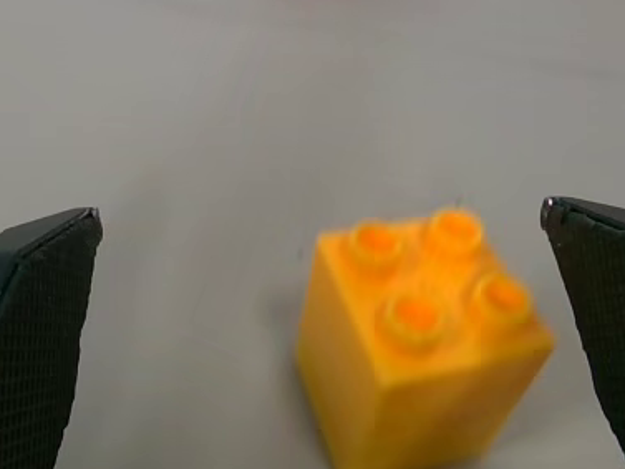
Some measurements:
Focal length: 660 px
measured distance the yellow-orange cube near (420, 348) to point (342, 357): 0.6 inches
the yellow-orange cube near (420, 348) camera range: 3.9 inches
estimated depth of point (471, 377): 4.0 inches
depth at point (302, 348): 4.9 inches
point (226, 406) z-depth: 4.8 inches
